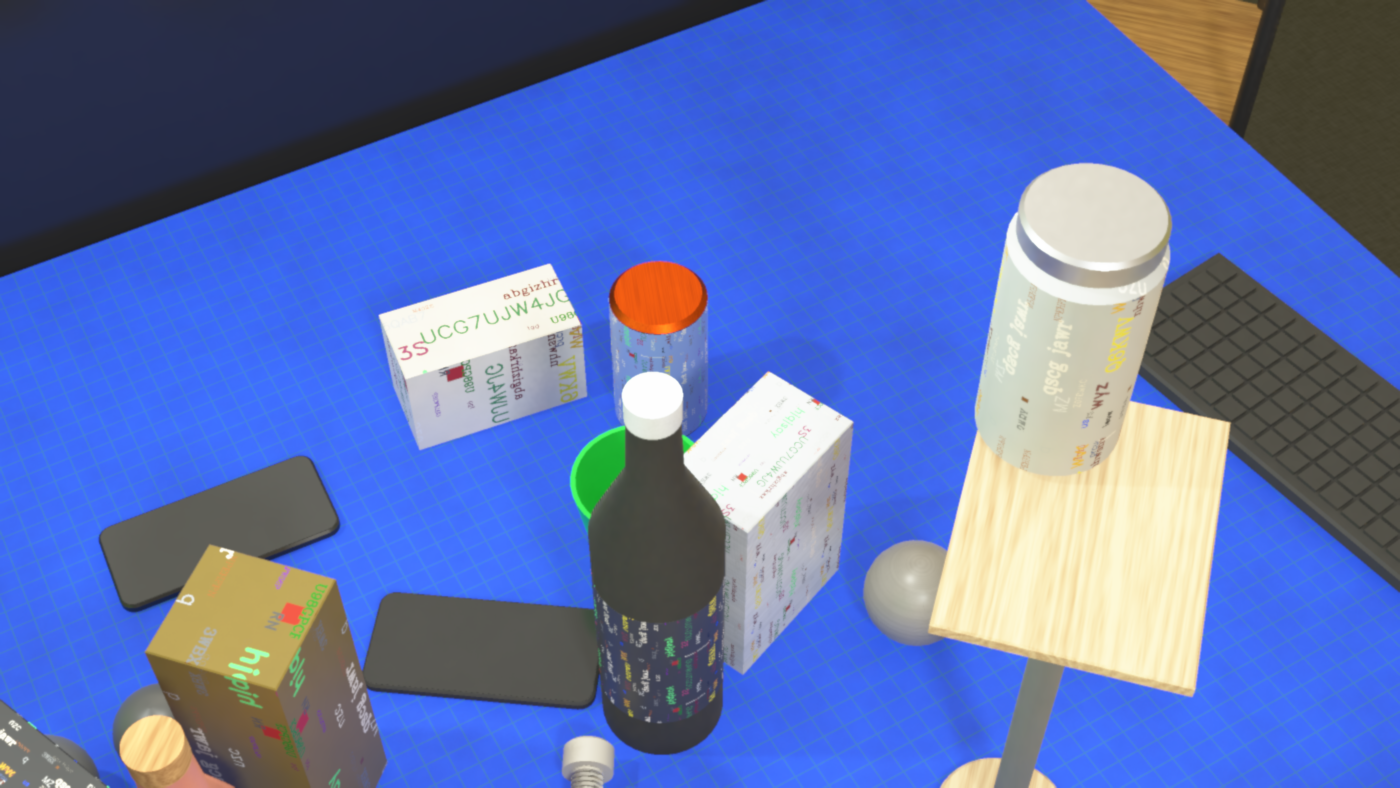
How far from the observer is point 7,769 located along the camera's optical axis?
75.6 centimetres

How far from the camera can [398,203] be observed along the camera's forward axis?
1.411m

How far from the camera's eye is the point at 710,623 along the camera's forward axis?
3.316ft

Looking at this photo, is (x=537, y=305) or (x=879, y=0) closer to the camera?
(x=537, y=305)

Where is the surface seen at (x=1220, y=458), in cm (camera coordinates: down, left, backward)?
(3.1, -24.9, -85.3)

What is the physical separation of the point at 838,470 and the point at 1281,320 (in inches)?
16.44

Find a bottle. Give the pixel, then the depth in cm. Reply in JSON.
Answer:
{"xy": [658, 582], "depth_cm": 95.6}

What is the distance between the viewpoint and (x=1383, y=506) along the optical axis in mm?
1199

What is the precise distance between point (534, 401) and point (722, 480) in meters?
0.263

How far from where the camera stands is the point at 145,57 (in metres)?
1.312

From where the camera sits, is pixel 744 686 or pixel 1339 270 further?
pixel 1339 270

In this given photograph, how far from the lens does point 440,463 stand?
124.5cm

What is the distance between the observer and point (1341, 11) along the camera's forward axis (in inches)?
108.53

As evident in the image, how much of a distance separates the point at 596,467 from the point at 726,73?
1.574ft

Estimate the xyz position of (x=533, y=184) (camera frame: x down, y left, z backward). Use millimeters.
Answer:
(-167, 133, -1425)

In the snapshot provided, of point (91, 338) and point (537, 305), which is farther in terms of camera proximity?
point (91, 338)

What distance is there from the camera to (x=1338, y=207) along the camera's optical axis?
2.481 meters

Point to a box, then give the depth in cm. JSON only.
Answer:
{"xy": [267, 677], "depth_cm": 90.3}

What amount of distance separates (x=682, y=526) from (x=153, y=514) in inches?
17.54
